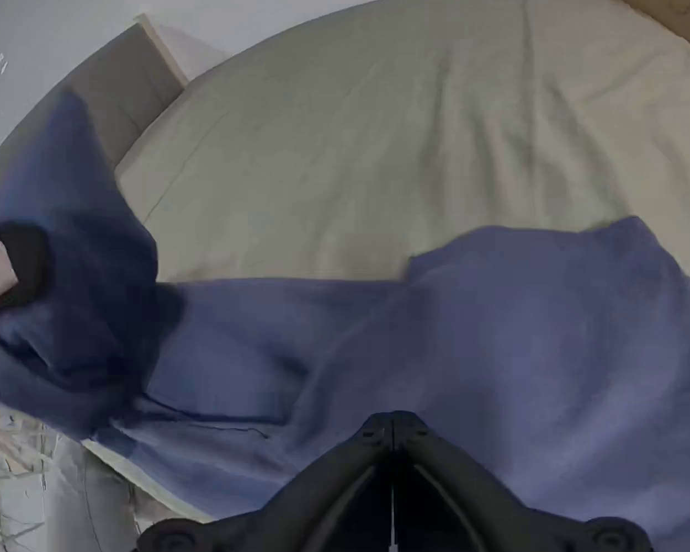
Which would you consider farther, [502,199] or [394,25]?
[394,25]

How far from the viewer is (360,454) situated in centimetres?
7.7

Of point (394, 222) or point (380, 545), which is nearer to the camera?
point (380, 545)

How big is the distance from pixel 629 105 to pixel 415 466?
1.171ft

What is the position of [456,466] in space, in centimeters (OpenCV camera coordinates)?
(2.7, 4.8, 6.6)

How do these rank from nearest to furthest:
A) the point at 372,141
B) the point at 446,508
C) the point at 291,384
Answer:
the point at 446,508, the point at 291,384, the point at 372,141

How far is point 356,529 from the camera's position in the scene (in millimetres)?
61

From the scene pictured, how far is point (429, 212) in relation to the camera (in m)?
0.208

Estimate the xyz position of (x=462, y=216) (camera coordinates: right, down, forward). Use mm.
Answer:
(77, -40, 196)

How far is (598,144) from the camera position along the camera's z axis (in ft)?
0.593

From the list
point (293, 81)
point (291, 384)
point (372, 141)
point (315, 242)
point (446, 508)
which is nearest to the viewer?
point (446, 508)

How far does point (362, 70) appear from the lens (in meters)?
0.384

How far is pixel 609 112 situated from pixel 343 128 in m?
0.269

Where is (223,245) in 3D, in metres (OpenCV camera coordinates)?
(-0.115, -0.028, 0.284)

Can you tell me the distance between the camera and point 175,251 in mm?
319

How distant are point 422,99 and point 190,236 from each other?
285mm

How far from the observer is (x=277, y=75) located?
0.513 m

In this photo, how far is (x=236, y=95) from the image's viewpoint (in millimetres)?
549

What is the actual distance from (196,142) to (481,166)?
47.7cm

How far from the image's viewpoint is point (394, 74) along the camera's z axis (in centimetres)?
34.3

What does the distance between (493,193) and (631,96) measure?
226 mm

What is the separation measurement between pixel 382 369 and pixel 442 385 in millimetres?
31

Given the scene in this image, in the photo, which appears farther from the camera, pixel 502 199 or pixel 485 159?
pixel 485 159
